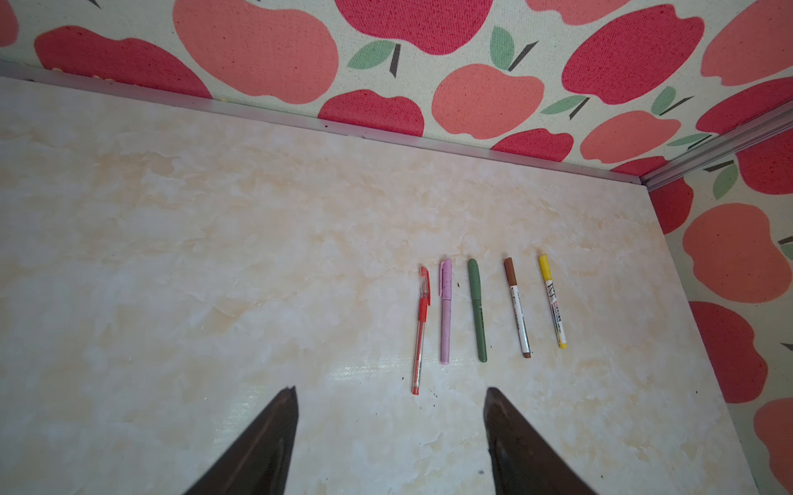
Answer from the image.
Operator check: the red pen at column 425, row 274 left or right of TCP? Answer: For the red pen at column 425, row 274, it's right.
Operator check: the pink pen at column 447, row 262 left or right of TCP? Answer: For the pink pen at column 447, row 262, it's right.
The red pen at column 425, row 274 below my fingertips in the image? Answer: No.
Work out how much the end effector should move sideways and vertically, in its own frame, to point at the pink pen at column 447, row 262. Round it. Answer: It's 4 inches right and 5 inches down in the gripper's frame.
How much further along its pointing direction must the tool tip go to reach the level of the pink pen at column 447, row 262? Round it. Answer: Looks like 12 inches.
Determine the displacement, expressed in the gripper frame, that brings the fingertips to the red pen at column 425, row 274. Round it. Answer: Using the gripper's own axes, the move from the fingertips to the red pen at column 425, row 274 is 2 inches right, 5 inches down and 11 inches forward.
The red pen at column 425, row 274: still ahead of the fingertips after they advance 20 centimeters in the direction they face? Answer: yes
